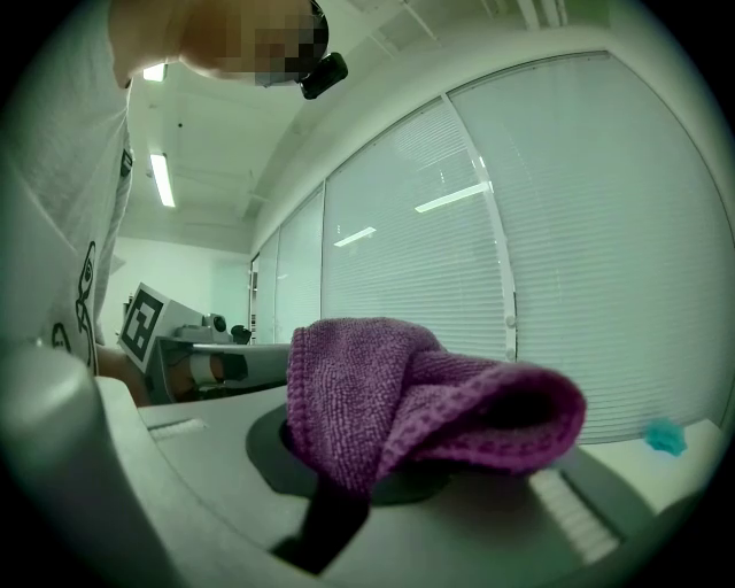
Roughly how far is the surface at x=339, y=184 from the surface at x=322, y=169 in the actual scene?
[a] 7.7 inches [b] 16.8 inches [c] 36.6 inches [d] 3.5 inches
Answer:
[b] 16.8 inches
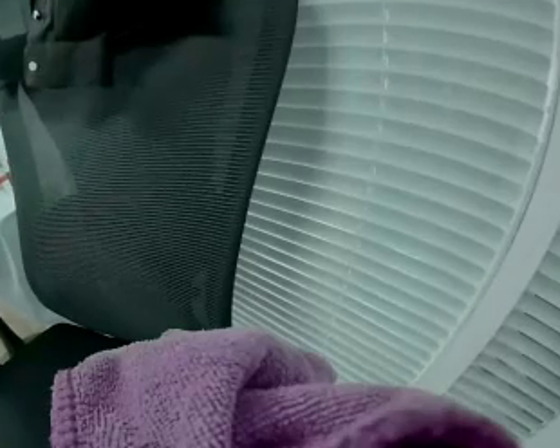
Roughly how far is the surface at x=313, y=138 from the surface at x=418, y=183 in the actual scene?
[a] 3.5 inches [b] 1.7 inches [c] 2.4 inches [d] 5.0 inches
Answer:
[d] 5.0 inches
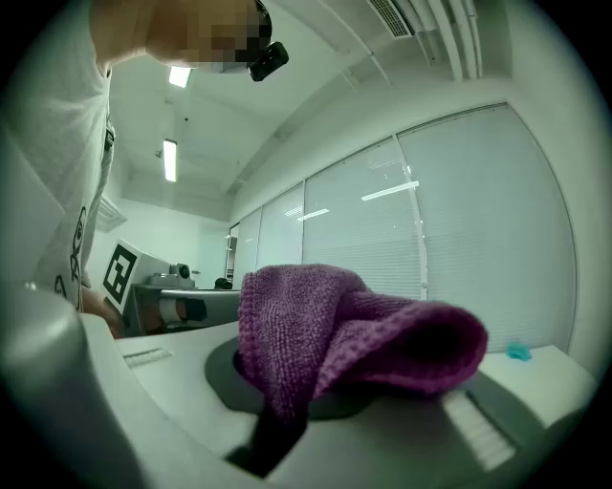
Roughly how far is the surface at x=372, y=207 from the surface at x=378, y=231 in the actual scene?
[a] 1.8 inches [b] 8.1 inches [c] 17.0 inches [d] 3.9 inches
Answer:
[b] 8.1 inches
